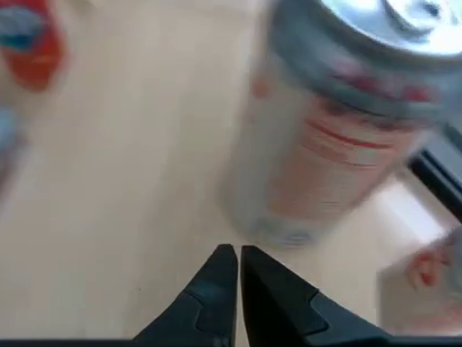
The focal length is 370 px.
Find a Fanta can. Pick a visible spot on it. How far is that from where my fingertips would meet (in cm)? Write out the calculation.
Where the fingertips would meet: at (246, 263), depth ≈ 10.9 cm
Fanta can: at (20, 18), depth ≈ 31.5 cm
Ahead = object depth - fingertip depth = 31.5 - 10.9 = 20.6 cm
Right of the fingertips ≈ -17.5 cm
Down from the fingertips ≈ -17.5 cm
Total distance = √(ahead² + right² + down²) = √(20.6² + (-17.5)² + (-17.5)²) = 32.2 cm
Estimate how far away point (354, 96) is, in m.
0.092
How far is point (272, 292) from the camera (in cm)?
7.5
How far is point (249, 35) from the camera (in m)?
0.256
